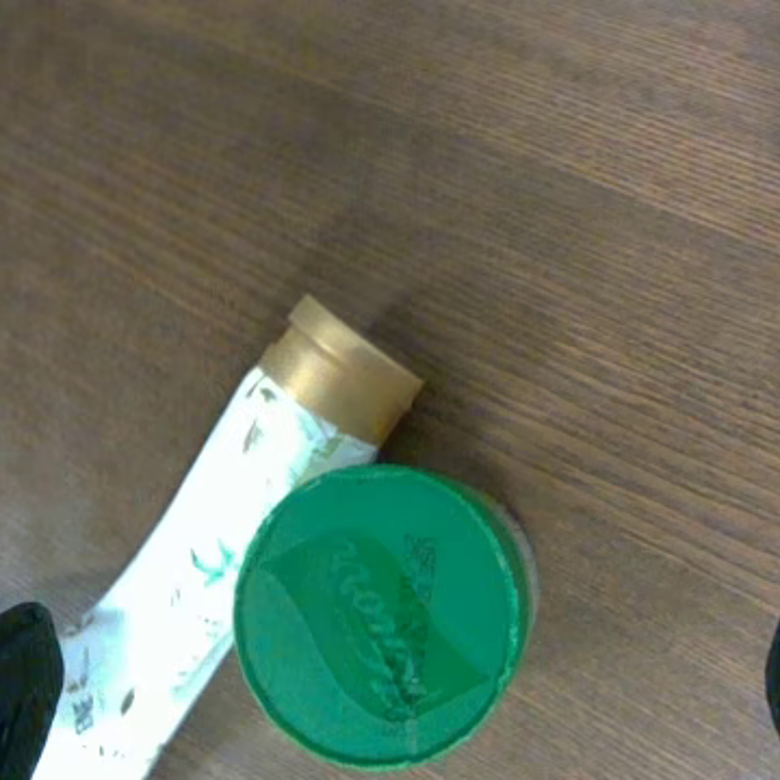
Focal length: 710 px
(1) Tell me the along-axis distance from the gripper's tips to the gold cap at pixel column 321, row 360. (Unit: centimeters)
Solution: 11.8 cm
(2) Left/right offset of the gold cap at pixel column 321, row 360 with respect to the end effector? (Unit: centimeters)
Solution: left by 2.5 cm
